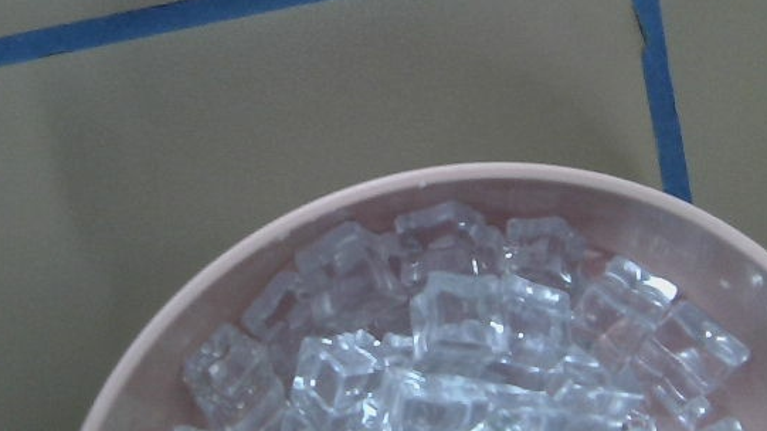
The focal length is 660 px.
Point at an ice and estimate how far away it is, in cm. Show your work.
Pixel: (228, 376)
Edge pixels: (200, 347), (276, 427)
Size in the image = sqrt((276 - 200)^2 + (427 - 347)^2) = 110 px
True size ≈ 3.4 cm
Depth = focal length * true size / size in the image = 660 * 3.4 / 110 = 20.4 cm
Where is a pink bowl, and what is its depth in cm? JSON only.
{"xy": [682, 244], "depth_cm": 16.2}
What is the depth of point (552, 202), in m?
0.171
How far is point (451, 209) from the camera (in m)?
0.190
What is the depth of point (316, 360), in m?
0.190
